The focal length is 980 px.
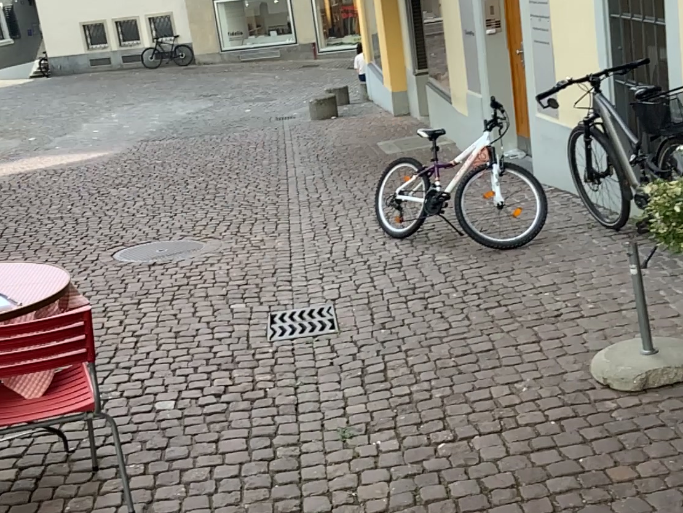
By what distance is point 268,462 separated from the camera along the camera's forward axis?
12.1ft

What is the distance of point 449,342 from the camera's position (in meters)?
4.72

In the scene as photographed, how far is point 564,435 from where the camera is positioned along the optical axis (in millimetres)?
3546

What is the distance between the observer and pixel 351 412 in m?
4.07

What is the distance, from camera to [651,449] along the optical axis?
3336mm
